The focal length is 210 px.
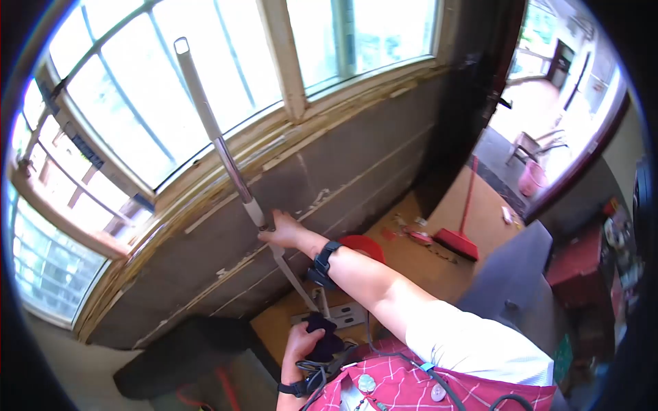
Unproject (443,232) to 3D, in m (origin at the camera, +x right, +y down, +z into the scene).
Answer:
(0.742, 0.166, 1.227)

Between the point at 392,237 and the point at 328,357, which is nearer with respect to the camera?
the point at 328,357

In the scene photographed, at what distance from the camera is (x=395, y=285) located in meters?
0.296

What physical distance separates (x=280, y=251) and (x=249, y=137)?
332 millimetres

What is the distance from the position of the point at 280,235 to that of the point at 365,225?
0.892m

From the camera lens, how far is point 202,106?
0.287 m

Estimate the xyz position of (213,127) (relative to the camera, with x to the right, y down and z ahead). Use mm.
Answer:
(-215, -147, 326)

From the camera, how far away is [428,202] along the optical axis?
1676 mm

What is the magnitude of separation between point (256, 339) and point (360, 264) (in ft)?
3.318

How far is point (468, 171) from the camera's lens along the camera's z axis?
4.784 ft

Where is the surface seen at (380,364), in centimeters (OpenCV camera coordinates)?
(7.2, 22.5, 23.3)

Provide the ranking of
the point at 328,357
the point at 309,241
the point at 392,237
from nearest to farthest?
1. the point at 309,241
2. the point at 328,357
3. the point at 392,237

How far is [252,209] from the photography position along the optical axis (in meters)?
0.470

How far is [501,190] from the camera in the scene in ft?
4.314

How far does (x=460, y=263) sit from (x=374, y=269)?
3.857 ft

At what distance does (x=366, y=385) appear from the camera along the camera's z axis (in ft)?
0.624

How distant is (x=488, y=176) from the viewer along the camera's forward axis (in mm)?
1398

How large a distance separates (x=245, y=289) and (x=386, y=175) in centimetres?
86.6

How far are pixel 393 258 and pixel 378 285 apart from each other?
990mm

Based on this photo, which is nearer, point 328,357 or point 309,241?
point 309,241

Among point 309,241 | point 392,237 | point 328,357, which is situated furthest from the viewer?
point 392,237

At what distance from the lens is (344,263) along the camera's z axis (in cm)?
35.2
